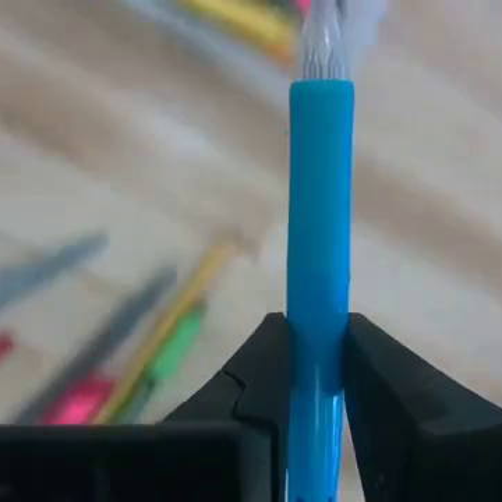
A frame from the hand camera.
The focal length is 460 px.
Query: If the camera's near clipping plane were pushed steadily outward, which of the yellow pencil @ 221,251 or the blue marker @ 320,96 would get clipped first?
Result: The blue marker.
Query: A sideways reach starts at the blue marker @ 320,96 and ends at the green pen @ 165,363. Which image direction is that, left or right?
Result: Left.
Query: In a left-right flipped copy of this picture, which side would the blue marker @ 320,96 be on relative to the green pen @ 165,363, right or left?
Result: Left.
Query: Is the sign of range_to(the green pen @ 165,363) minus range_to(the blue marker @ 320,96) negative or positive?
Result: Positive.
